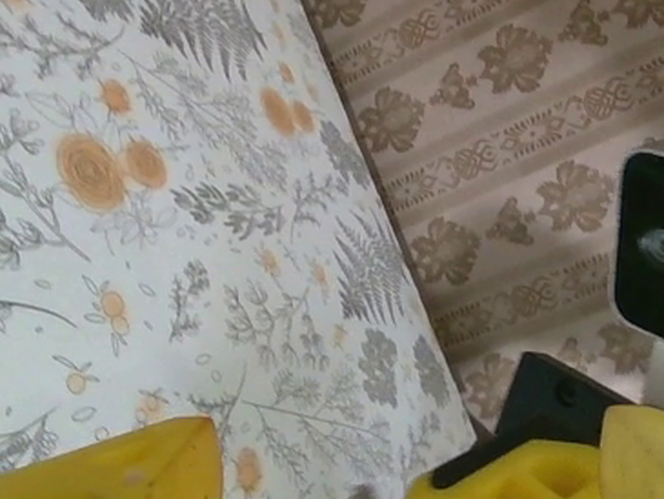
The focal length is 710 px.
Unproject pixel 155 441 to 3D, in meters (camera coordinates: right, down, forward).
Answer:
(-0.021, 0.022, 0.088)

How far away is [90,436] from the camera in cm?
29.1

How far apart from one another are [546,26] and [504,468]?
0.577 meters

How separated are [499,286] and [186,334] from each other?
385 mm

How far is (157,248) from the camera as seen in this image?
1.194 ft

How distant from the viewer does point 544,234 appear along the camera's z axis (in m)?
0.646

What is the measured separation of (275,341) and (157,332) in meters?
0.095

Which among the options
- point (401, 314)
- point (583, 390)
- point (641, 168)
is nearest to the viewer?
point (641, 168)

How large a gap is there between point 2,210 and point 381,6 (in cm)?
49.6

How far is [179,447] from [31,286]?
231 millimetres

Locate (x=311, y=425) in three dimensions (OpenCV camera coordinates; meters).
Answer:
(-0.011, 0.101, 0.423)

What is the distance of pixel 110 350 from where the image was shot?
31.5 centimetres

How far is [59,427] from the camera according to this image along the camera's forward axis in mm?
281

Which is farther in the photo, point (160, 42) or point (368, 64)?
point (368, 64)

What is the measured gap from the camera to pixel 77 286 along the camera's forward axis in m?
0.312

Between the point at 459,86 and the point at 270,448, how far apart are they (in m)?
0.416

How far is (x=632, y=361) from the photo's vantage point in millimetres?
623

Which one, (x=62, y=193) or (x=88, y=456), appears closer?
(x=88, y=456)

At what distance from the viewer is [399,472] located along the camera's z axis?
49.1cm

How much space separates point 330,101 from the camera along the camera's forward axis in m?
0.636

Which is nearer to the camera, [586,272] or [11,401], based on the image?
[11,401]

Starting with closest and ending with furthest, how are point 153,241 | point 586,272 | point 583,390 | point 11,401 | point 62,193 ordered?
1. point 583,390
2. point 11,401
3. point 62,193
4. point 153,241
5. point 586,272

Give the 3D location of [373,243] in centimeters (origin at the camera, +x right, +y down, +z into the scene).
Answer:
(3.6, -0.6, 59.9)
